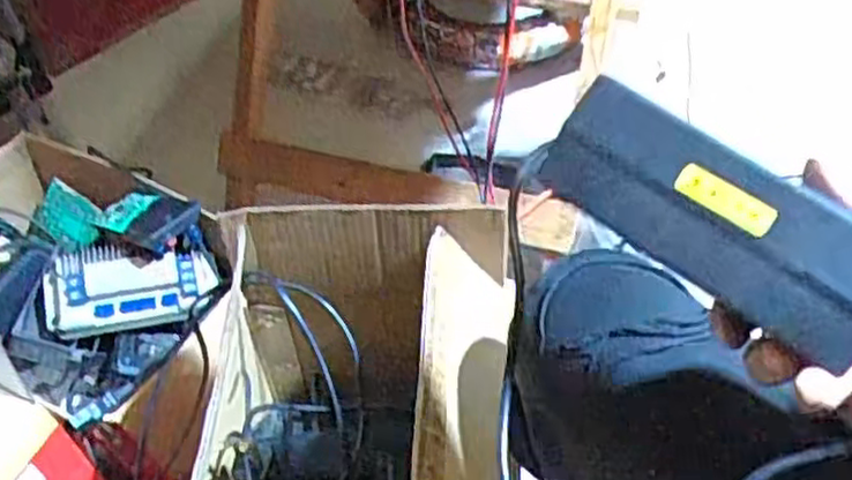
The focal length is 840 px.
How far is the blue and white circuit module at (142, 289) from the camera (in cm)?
89.4
